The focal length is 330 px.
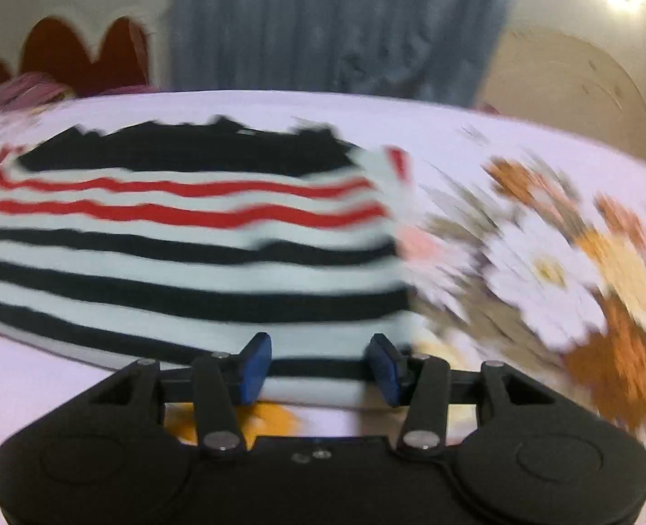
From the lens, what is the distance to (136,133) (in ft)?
1.016

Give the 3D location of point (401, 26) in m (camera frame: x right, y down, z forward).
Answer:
(0.315, -0.945, 1.101)

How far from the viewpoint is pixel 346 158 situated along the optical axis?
0.282m

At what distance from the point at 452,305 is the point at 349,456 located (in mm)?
135

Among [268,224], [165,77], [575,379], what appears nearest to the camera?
[575,379]

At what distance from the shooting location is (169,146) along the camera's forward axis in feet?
0.932

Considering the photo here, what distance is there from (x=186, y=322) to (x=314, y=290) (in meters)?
0.065

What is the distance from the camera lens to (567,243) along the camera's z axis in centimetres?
22.6

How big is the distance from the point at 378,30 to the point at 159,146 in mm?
1259

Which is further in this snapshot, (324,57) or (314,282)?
(324,57)

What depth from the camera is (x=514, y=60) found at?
3.814 ft

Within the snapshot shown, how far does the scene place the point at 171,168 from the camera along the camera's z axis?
0.254 metres

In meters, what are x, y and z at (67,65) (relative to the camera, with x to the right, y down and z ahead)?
(-1.272, -0.993, 1.121)

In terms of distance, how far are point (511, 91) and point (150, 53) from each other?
65.51 inches

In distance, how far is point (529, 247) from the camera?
21.6 cm

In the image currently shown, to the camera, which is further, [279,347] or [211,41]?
[211,41]

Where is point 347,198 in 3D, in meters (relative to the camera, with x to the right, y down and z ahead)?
(0.017, -0.044, 0.233)

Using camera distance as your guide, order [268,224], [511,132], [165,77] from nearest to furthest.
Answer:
[268,224], [511,132], [165,77]

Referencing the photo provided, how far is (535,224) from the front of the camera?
240mm

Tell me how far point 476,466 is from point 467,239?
18.9 centimetres

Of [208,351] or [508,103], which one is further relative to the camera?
[508,103]

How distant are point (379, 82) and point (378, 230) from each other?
4.135 ft

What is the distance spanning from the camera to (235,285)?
0.168 meters
